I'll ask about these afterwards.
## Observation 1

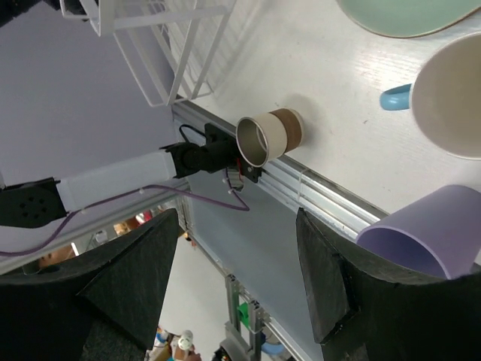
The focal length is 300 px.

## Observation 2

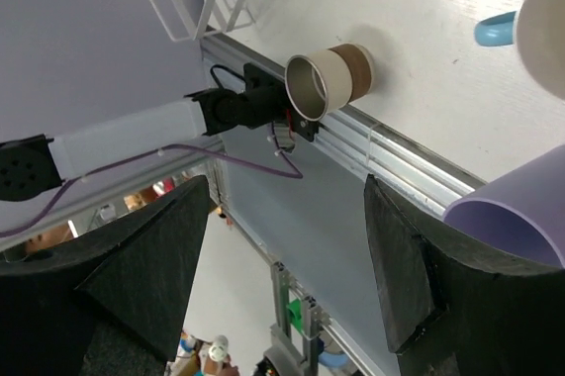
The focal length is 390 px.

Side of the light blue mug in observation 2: right.
